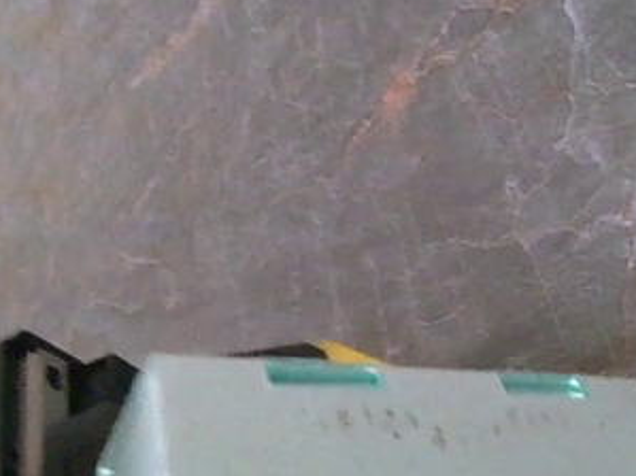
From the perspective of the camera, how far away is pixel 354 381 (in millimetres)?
133

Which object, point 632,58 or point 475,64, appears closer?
point 632,58

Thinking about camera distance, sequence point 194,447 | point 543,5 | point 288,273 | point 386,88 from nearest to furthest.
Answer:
point 194,447 < point 543,5 < point 386,88 < point 288,273

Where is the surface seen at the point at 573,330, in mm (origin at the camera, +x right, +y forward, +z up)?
(57, 182, -21)

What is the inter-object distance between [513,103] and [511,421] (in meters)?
0.088

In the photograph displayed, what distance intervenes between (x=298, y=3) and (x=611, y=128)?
0.133 meters

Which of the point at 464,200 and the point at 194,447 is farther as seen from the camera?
the point at 464,200

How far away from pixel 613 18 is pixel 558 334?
7.0 centimetres

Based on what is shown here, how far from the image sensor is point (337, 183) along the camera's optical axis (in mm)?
257

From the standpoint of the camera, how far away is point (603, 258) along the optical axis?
17.6cm

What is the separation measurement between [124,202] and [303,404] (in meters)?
0.284

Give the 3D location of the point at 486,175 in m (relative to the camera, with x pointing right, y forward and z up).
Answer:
(0.042, 0.205, 0.016)

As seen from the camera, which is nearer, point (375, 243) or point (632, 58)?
point (632, 58)

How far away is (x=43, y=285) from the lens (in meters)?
0.493

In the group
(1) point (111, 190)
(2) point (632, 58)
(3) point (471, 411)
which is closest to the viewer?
(3) point (471, 411)

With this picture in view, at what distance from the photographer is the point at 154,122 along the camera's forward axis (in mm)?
367

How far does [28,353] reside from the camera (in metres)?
0.192

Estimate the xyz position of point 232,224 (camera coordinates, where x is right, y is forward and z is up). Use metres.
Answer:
(-0.031, 0.310, 0.005)

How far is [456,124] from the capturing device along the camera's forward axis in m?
0.214

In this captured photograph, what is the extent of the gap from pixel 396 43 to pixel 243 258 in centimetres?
10.5

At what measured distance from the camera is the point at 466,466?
5.07 inches

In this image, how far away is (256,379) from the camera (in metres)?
0.126
